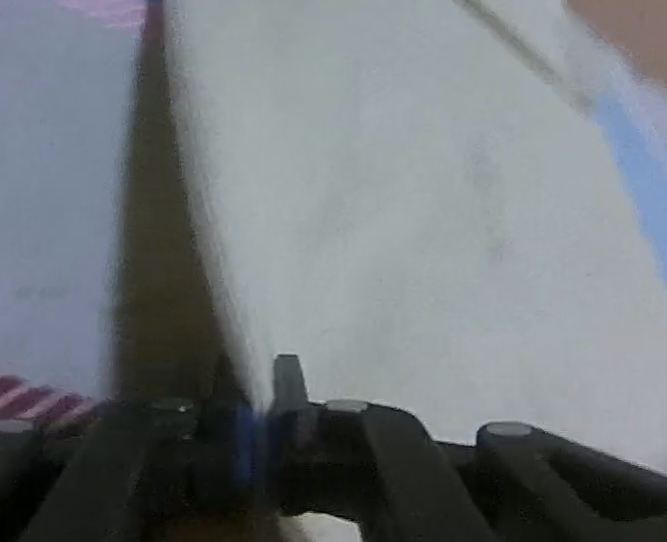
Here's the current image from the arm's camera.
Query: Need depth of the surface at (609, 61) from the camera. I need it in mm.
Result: That's 705 millimetres.
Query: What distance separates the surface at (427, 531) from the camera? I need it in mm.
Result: 75 millimetres.
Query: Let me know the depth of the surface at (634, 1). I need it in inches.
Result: Roughly 69 inches.
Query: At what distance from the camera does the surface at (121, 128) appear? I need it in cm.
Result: About 20 centimetres.
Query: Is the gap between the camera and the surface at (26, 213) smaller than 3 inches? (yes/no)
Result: No.
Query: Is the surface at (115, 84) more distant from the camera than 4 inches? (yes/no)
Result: Yes.
